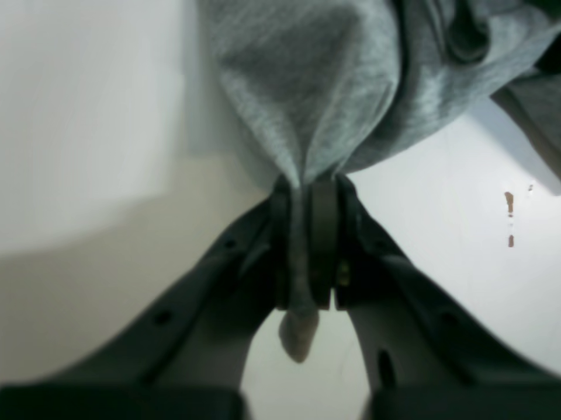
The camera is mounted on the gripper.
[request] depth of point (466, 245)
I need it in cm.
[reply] 12.0 centimeters.
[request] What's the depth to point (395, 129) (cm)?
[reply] 11.5 centimeters.
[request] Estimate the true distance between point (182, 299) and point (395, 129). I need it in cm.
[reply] Approximately 9.2 centimeters.
